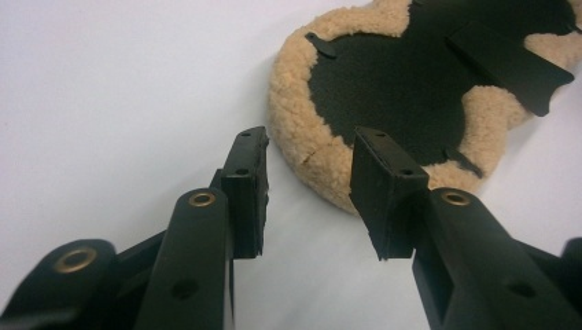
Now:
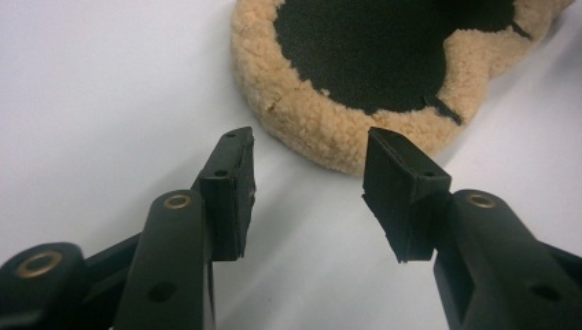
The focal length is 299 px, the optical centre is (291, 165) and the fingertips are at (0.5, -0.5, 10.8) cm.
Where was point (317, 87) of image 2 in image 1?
[348, 142]
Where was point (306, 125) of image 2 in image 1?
[338, 178]
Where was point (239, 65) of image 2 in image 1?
[276, 120]
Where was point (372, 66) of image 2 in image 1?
[397, 122]
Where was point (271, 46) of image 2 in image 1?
[306, 104]
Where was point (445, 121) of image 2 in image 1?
[467, 175]
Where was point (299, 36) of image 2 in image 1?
[331, 94]
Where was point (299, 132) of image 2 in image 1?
[331, 184]
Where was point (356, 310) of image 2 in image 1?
out of view
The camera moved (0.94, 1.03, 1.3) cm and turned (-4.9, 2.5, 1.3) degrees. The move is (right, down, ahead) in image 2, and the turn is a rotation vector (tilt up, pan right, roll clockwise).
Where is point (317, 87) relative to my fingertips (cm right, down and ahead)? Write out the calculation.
In image 1: (348, 142)
Lens distortion: small
With the camera's turn undone = (348, 142) rotated by (4.9, -2.5, -1.3) degrees = (334, 115)
Shift in y = 115 - 87 = 28 px
Pixels from centre = 115 - 165 = -50 px
Depth = (focal length * move down - pixels from centre * move ahead) / shift = (299 * 1.03 - (-50) * 1.3) / 28 = (307.97 - (-65)) / 28 = 372.97 / 28 = 13.3 cm
Right of the camera = (x - centre x) * depth / focal length = (317 - 291) * 13.3 / 299 = 1.2 cm
Down from the camera = (y - centre y) * depth / focal length = (87 - 165) * 13.3 / 299 = -3.5 cm
From the fingertips = (right, down, depth) - fingertips = (1.2, -3.5, 13.3) - (0.5, -0.5, 10.8) = (0.7, -3.0, 2.5) cm
Between the fingers? no
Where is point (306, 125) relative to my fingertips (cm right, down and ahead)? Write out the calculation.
In image 1: (338, 178)
Lens distortion: small
With the camera's turn undone = (338, 178) rotated by (4.9, -2.5, -1.3) degrees = (325, 151)
Shift in y = 151 - 125 = 26 px
Pixels from centre = 151 - 165 = -14 px
Depth = (focal length * move down - pixels from centre * move ahead) / shift = (299 * 1.03 - (-14) * 1.3) / 26 = (307.97 - (-18.2)) / 26 = 326.17 / 26 = 12.5 cm
Right of the camera = (x - centre x) * depth / focal length = (306 - 291) * 12.5 / 299 = 0.6 cm
Down from the camera = (y - centre y) * depth / focal length = (125 - 165) * 12.5 / 299 = -1.7 cm
From the fingertips = (right, down, depth) - fingertips = (0.6, -1.7, 12.5) - (0.5, -0.5, 10.8) = (0.1, -1.2, 1.7) cm
Between the fingers? no
